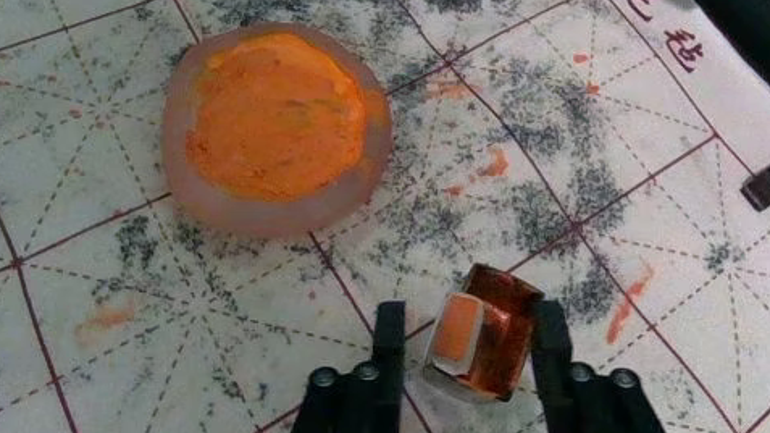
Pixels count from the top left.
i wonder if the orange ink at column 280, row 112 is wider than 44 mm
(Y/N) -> Y.
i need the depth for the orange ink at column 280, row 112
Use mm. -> 268
